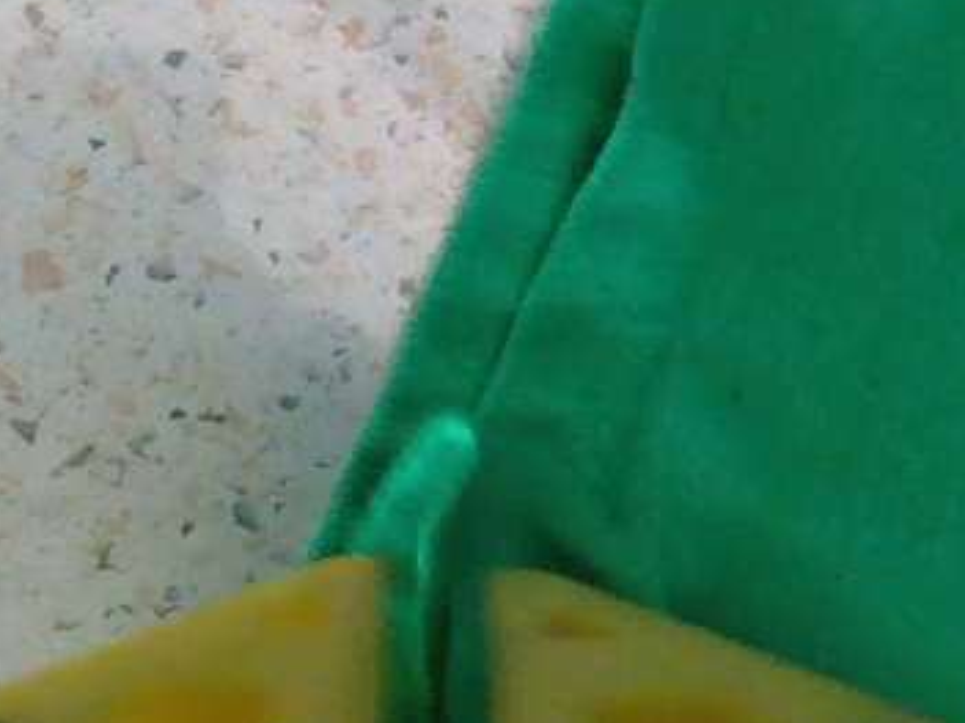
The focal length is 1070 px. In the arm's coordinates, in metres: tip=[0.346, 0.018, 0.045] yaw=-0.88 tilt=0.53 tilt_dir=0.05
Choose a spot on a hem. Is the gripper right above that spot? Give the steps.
Hem: at (424, 493)
Spot straight below the gripper: (337, 508)
Error right in the image ≈ 0.010 m
Error up in the image ≈ 0.002 m
Image right, in the arm's axes = (cos(yaw), sin(yaw)) = (cos(-0.88), sin(-0.88)) = (0.637, -0.771)
Image up, in the arm's axes = (-sin(yaw), cos(yaw)) = (0.771, 0.637)
Move = error right * image right + error up * image up = 0.010 * (0.637, -0.771) + 0.002 * (0.771, 0.637) = (0.008, -0.006) m
New position = tip + move = (0.346, 0.018) + (0.008, -0.006) = (0.354, 0.012) m
Length of the move = sqrt(0.008^2 + (-0.006)^2) = 0.010 m
Lined up (within 0.02 m)? 0.010 < 0.02, so yes
